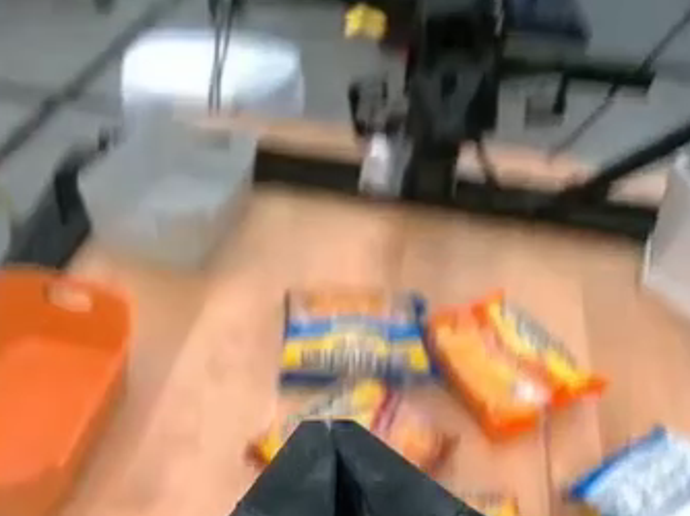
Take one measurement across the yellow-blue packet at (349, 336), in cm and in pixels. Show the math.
Real span ~ 12.3 cm
Endpoints: (284, 336), (422, 336)
Span in pixels = 422 - 284 = 138 px
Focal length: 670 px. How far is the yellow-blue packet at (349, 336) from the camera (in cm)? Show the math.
Distance from the camera = focal length * real span / span in pixels = 670 * 12.3 / 138 = 59.7 cm
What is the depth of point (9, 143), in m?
2.422
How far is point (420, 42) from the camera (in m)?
0.531
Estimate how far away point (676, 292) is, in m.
0.678
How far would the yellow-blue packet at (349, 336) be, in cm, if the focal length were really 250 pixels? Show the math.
Distance from the camera = focal length * real span / span in pixels = 250 * 12.3 / 138 = 22.3 cm
